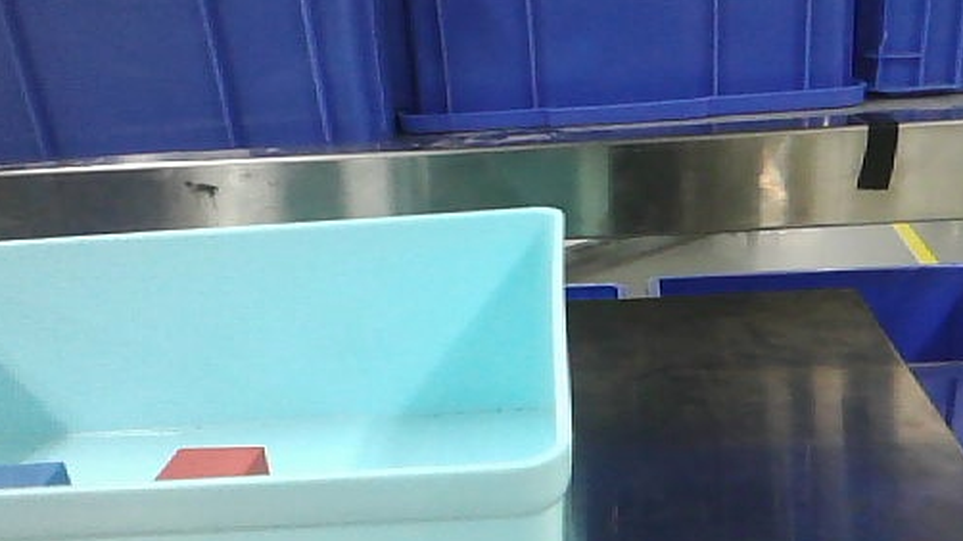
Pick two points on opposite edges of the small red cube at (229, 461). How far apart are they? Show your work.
True size ≈ 3.8 cm
Edges: (165, 464), (266, 460)
Size in pixels = √((266 − 165)² + (464 − 460)²) = 101 px
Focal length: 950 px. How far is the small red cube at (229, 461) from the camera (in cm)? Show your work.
Distance from the camera = focal length × true size / size in pixels = 950 × 3.8 / 101 = 35.7 cm
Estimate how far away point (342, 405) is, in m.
0.476
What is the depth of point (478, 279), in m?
0.450
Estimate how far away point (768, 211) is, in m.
0.596
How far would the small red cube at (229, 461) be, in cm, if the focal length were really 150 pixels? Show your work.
Distance from the camera = focal length × true size / size in pixels = 150 × 3.8 / 101 = 5.6 cm
